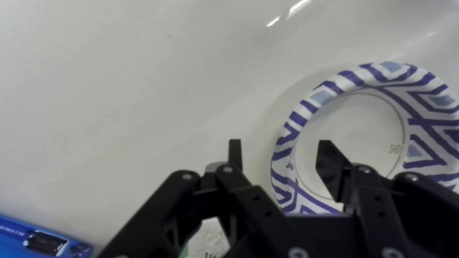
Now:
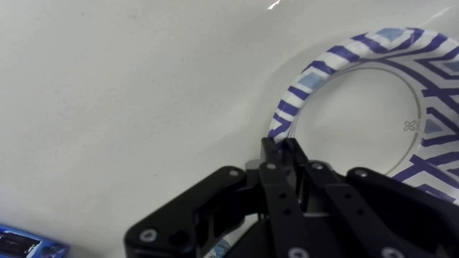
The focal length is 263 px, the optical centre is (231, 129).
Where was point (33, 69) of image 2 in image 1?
[77, 84]
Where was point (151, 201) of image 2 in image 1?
hidden
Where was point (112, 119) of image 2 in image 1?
[142, 130]
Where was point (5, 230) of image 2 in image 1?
[35, 230]
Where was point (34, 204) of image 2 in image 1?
[64, 205]
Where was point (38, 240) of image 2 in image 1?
[65, 240]
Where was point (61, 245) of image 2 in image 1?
[86, 245]
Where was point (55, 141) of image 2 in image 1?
[89, 148]
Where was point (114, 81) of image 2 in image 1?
[146, 97]
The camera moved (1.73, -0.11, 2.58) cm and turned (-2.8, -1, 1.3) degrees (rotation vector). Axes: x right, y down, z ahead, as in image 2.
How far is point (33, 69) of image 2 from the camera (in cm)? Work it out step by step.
Match in image 1: (77, 84)
Lens distortion: small
Without the rotation = (77, 84) rotated by (2.8, 1, -1.3) degrees = (81, 75)
Disparity in x = 81 - 33 = 48 px
Pixels from centre = 81 - 231 = -150 px
Depth = (focal length * move right - pixels from centre * move ahead) / disparity = (263 * 1.73 - (-150) * 2.58) / 48 = (454.99 - (-387)) / 48 = 841.99 / 48 = 17.5 cm
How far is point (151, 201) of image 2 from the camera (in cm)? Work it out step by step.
Match in image 1: hidden, so can't triangulate
Estimated depth ≈ 22.0 cm
